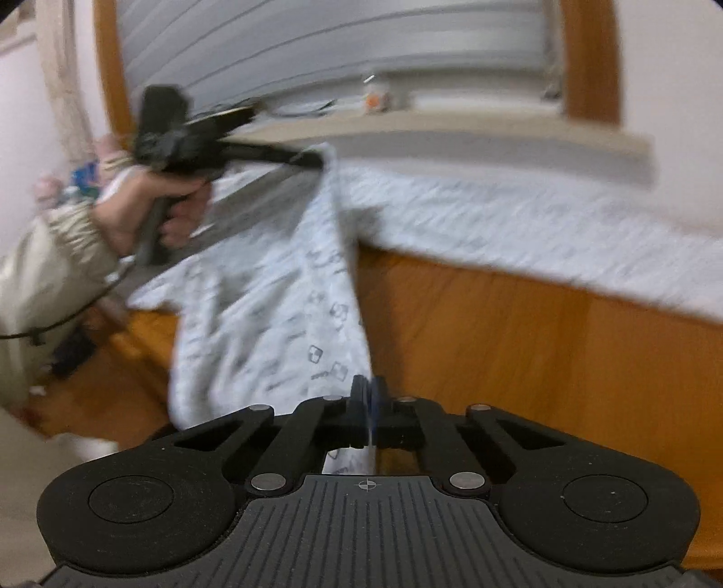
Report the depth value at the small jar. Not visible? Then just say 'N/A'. Somewhere near 48.4 centimetres.
